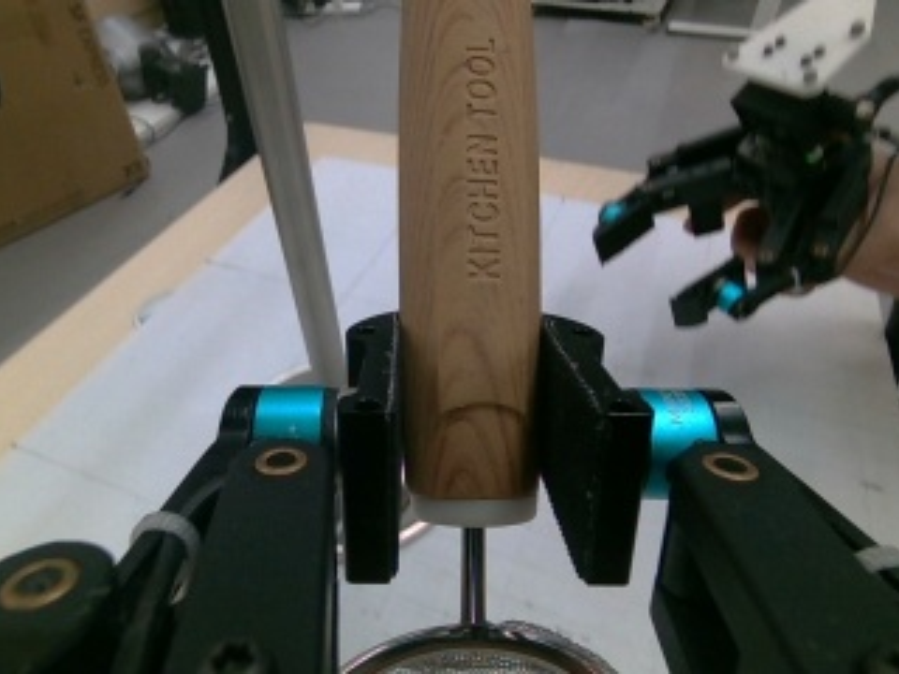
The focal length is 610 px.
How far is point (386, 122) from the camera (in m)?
2.076
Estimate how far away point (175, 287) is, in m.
0.503
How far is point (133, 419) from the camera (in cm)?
38.8
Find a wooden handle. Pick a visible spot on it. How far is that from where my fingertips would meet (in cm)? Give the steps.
Where the fingertips would meet: at (465, 371), depth ≈ 11.2 cm
Wooden handle: at (470, 105), depth ≈ 9.6 cm
Ahead = object depth - fingertip depth = 9.6 - 11.2 = -1.6 cm
Right of the fingertips ≈ -0.1 cm
Down from the fingertips ≈ -4.3 cm
Straight-line distance = √(ahead² + right² + down²) = √((-1.6)² + (-0.1)² + (-4.3)²) = 4.6 cm
